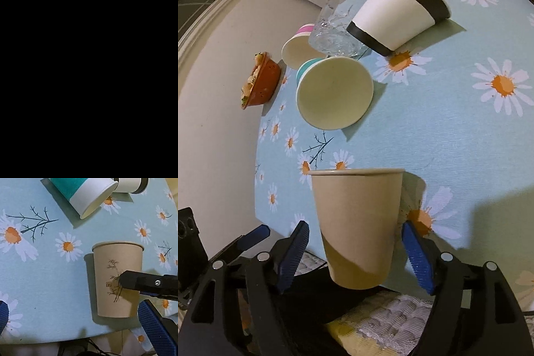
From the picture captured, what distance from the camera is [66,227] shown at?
8.77 inches

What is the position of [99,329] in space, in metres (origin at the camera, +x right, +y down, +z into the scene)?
(0.015, 0.086, 0.215)

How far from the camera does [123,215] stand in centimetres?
30.0

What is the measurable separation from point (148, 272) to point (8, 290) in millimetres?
245

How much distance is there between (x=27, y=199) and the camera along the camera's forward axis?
0.651 feet

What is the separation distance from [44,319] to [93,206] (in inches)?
6.19

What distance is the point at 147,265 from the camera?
12.01 inches

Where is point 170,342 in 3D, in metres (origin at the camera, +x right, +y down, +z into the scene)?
(0.044, 0.040, 0.072)

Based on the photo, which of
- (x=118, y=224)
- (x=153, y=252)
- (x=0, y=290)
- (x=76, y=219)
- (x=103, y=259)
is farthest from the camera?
(x=153, y=252)

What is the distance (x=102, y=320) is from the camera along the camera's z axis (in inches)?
8.73

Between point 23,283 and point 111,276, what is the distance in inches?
3.93

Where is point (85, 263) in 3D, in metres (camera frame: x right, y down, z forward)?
(-0.005, -0.005, 0.227)

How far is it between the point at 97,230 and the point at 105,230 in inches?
0.67

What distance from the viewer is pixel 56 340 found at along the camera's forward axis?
17.9 centimetres

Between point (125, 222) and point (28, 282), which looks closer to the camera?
point (28, 282)

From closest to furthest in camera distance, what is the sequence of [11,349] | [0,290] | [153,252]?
[0,290], [153,252], [11,349]

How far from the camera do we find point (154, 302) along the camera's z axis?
0.954ft

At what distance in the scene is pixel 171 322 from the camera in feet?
0.284

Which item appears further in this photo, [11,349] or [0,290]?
[11,349]

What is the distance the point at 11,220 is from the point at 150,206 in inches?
13.19

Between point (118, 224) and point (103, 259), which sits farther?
point (118, 224)

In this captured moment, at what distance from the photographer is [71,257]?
8.51 inches

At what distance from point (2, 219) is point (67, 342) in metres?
0.508
